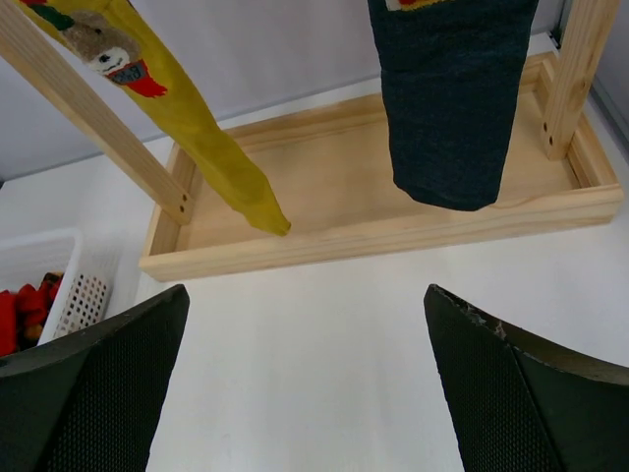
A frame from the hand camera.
Camera-wise, the spot at pixel column 569, row 442 or the spot at pixel column 43, row 302, which is closer?
(A) the spot at pixel column 43, row 302 (B) the spot at pixel column 569, row 442
Answer: B
How far is the spot at pixel column 569, row 442 from the spot at pixel column 284, row 205?
(A) 504 millimeters (B) 316 millimeters
Answer: A
Is the spot at pixel column 28, row 404 further back in the scene than the spot at pixel column 242, row 114?
(A) Yes (B) No
Answer: B
Compare the depth of the spot at pixel column 284, row 205 and the spot at pixel column 241, row 190; which is closer to the camera?
(A) the spot at pixel column 284, row 205 (B) the spot at pixel column 241, row 190
Answer: B
How far would I have to move to get from the spot at pixel column 531, row 406 to the spot at pixel column 43, row 302 in a straight line?
(A) 361 millimeters (B) 209 millimeters (C) 1075 millimeters (D) 623 millimeters
Answer: D
